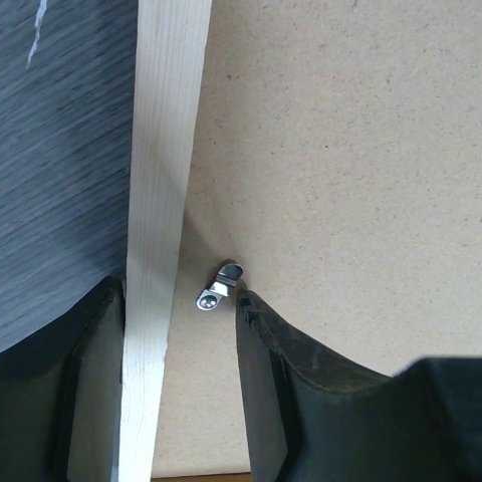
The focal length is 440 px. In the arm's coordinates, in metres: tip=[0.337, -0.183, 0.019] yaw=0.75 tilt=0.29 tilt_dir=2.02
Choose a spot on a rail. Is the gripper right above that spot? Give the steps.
Rail: pixel (165, 151)
Going straight down, the gripper lands at: (182, 284)
Gap right in the image ~ -0.005 m
Gap up in the image ~ 0.051 m
Image right, in the arm's axes = (cos(yaw), sin(yaw)) = (cos(0.75), sin(0.75)) = (0.732, 0.682)
Image up, in the arm's axes = (-sin(yaw), cos(yaw)) = (-0.682, 0.732)
Move = gap right * image right + gap up * image up = -0.005 * (0.732, 0.682) + 0.051 * (-0.682, 0.732) = (-0.038, 0.034) m
Goal = tip + move = (0.337, -0.183) + (-0.038, 0.034) = (0.299, -0.149) m
Length of the move = sqrt((-0.038)**2 + 0.034**2) = 0.051 m
Lined up (within 0.02 m)? 0.051 >= 0.02, so no
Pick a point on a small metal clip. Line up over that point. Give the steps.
Small metal clip: pixel (219, 286)
Going straight down, the gripper lands at: (182, 284)
Gap right in the image ~ 0.013 m
Gap up in the image ~ -0.001 m
Image right, in the arm's axes = (cos(yaw), sin(yaw)) = (cos(0.75), sin(0.75)) = (0.732, 0.682)
Image up, in the arm's axes = (-sin(yaw), cos(yaw)) = (-0.682, 0.732)
Move = gap right * image right + gap up * image up = 0.013 * (0.732, 0.682) + (-0.001) * (-0.682, 0.732) = (0.010, 0.008) m
Goal = tip + move = (0.337, -0.183) + (0.010, 0.008) = (0.347, -0.175) m
Length of the move = sqrt(0.010**2 + 0.008**2) = 0.013 m
Lined up already (within 0.02 m)? 0.013 < 0.02, so yes
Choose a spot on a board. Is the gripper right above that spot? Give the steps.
Board: pixel (410, 151)
Going straight down, the gripper lands at: (182, 284)
Gap right in the image ~ 0.068 m
Gap up in the image ~ 0.048 m
Image right, in the arm's axes = (cos(yaw), sin(yaw)) = (cos(0.75), sin(0.75)) = (0.732, 0.682)
Image up, in the arm's axes = (-sin(yaw), cos(yaw)) = (-0.682, 0.732)
Move = gap right * image right + gap up * image up = 0.068 * (0.732, 0.682) + 0.048 * (-0.682, 0.732) = (0.017, 0.082) m
Goal = tip + move = (0.337, -0.183) + (0.017, 0.082) = (0.354, -0.101) m
Length of the move = sqrt(0.017**2 + 0.082**2) = 0.084 m
Lined up (within 0.02 m)? 0.084 >= 0.02, so no
